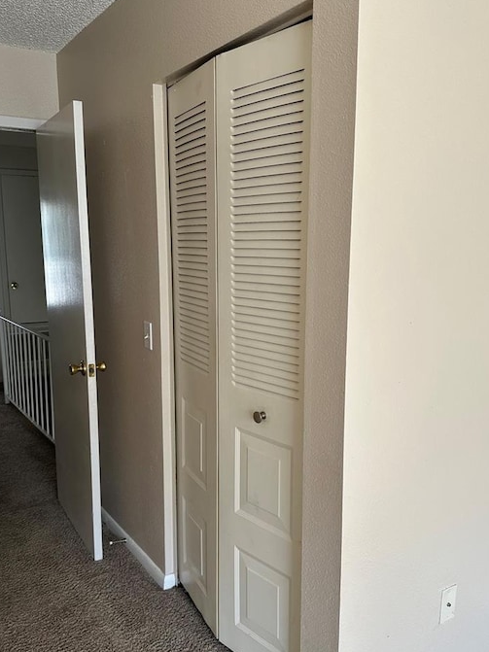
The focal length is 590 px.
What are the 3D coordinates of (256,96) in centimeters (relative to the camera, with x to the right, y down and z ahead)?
(3, -65, 170)

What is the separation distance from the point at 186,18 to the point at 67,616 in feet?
7.35

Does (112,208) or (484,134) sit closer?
(484,134)

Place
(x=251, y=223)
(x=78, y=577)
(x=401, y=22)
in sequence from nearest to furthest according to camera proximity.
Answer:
1. (x=401, y=22)
2. (x=251, y=223)
3. (x=78, y=577)

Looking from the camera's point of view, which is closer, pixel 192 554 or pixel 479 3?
pixel 479 3

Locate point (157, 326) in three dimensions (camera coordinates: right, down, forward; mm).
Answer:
(-342, 1, 2337)

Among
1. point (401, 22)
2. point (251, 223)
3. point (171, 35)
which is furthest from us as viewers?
point (171, 35)

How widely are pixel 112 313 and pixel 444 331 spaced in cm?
168

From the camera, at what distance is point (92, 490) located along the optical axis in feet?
8.62

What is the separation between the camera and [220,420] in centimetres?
199

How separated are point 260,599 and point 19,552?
1437mm

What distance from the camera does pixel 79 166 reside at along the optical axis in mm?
2498

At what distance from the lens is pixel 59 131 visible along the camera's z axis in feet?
8.81

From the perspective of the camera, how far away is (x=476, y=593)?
6.07ft

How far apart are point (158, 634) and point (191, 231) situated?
150 cm

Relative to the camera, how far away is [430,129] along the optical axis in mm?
1485

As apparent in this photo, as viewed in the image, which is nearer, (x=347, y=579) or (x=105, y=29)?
(x=347, y=579)

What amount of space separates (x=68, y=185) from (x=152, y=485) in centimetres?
137

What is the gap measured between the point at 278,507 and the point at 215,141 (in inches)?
45.8

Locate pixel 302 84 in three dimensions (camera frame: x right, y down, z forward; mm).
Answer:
(153, -631, 1557)

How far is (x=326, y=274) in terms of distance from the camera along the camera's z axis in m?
1.46

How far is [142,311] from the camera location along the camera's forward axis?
2.47m

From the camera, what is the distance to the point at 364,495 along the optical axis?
1.51 metres
